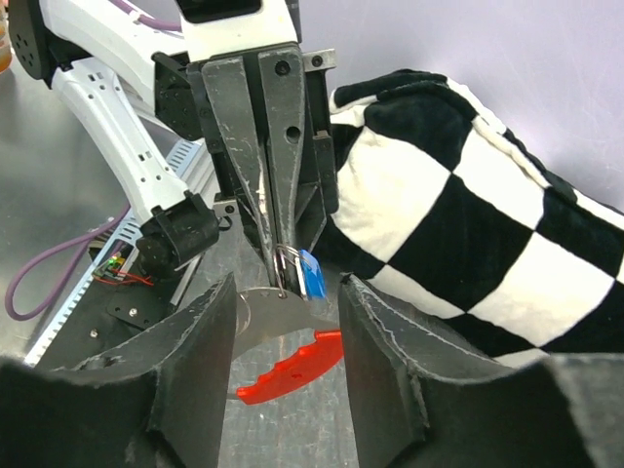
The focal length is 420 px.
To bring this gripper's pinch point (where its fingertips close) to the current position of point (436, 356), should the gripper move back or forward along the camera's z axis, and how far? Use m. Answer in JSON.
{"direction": "back", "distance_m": 0.071}

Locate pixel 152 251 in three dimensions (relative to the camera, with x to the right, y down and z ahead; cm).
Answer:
(-19.2, 2.1, 49.9)

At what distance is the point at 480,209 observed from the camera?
578 millimetres

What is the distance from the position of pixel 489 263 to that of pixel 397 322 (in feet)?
1.805

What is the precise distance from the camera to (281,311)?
19.7cm

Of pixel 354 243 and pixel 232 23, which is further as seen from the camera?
pixel 354 243

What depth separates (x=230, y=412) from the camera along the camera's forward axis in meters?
0.536

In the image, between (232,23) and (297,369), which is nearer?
(232,23)

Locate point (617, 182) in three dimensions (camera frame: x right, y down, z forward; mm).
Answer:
(488, -82, 693)

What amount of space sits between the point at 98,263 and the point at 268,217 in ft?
1.493

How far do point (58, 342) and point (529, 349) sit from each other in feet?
2.271

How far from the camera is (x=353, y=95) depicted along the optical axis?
1.954ft

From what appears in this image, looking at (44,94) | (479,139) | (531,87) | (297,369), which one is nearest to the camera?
(297,369)

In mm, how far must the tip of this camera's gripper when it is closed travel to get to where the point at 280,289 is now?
43

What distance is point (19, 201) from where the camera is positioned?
1.846 feet

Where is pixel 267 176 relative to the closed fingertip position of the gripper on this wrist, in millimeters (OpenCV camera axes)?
(-13, -45, 59)

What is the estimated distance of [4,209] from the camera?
54.8 cm

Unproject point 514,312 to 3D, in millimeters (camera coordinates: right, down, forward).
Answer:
(301, 117, 641)

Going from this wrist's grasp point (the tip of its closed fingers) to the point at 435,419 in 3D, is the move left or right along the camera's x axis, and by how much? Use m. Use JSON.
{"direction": "right", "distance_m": 0.024}

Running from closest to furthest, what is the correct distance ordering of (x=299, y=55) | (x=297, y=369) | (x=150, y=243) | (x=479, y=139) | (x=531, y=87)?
(x=299, y=55) → (x=297, y=369) → (x=150, y=243) → (x=479, y=139) → (x=531, y=87)

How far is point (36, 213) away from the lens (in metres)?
0.565

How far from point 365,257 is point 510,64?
1.105ft

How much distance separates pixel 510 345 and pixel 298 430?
382mm

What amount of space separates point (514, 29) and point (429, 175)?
0.722ft

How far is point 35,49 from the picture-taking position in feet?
1.387

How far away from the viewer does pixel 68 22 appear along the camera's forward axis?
39.3cm

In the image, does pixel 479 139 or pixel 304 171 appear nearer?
pixel 304 171
